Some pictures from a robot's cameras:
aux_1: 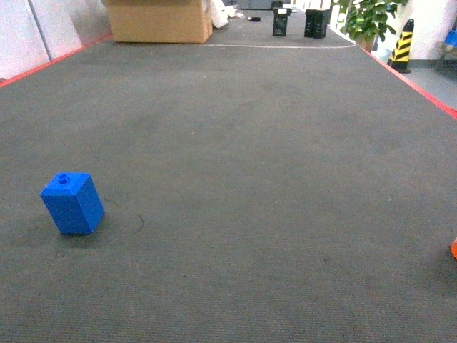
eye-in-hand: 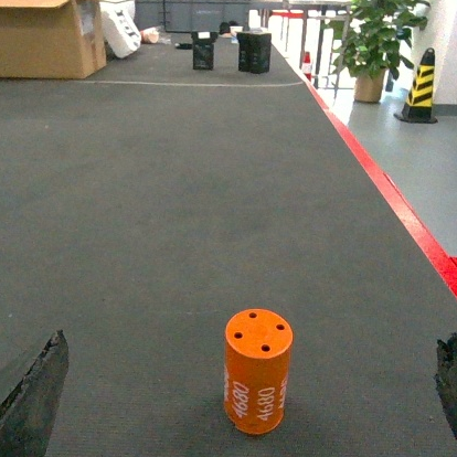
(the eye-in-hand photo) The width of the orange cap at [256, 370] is 0.041 meters.
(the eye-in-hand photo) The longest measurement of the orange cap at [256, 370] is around 0.088 meters.
